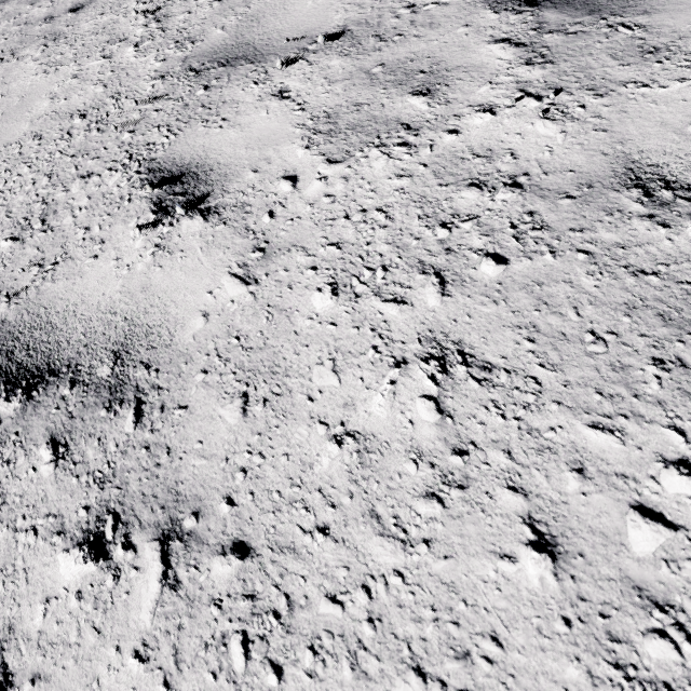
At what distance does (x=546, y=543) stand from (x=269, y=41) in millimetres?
2851

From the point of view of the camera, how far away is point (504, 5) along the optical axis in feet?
5.42

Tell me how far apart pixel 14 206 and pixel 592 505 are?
299 cm

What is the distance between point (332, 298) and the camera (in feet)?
3.86

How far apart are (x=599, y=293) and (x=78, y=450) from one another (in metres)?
1.67

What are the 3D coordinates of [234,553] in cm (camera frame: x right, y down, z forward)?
(-29, 54, 90)

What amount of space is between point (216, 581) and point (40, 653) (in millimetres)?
516

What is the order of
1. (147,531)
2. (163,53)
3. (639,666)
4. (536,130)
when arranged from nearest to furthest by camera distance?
(639,666) < (147,531) < (536,130) < (163,53)

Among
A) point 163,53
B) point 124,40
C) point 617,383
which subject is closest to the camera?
point 617,383

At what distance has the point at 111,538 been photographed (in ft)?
3.24

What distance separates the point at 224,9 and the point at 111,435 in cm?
313

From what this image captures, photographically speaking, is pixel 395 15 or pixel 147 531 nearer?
pixel 147 531

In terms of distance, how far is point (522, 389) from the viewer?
2.96 feet

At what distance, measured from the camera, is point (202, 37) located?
245 cm

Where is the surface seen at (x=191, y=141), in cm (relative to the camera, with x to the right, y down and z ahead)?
(-83, -110, 186)

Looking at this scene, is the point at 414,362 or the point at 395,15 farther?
the point at 395,15

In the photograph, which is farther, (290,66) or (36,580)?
(290,66)

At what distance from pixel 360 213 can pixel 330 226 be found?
12 centimetres

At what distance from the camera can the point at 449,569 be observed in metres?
0.78

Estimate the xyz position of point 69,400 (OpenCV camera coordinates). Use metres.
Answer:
(-0.99, 0.20, 1.25)

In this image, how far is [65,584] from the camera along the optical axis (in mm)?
965

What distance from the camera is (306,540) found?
870mm

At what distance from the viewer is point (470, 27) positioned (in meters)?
1.64
